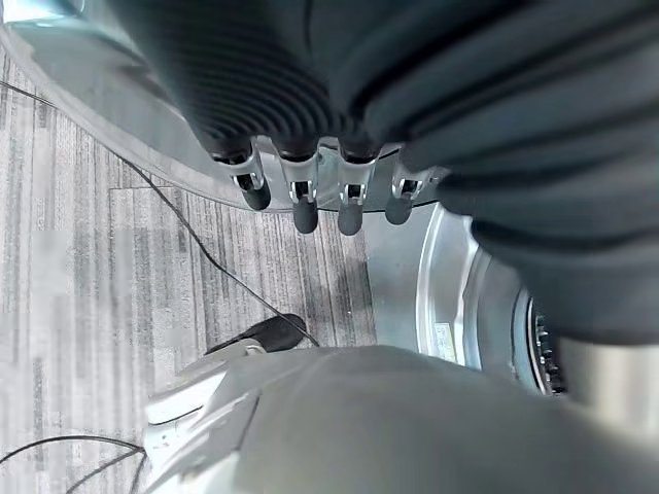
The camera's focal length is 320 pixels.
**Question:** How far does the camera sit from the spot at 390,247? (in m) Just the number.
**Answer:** 0.57

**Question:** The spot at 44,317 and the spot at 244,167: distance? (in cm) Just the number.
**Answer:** 64

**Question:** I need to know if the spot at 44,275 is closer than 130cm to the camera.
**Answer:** yep

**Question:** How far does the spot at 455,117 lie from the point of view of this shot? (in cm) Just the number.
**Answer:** 7

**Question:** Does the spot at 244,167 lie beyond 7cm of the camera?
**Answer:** yep

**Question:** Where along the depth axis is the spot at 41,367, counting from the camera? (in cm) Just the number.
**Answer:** 56

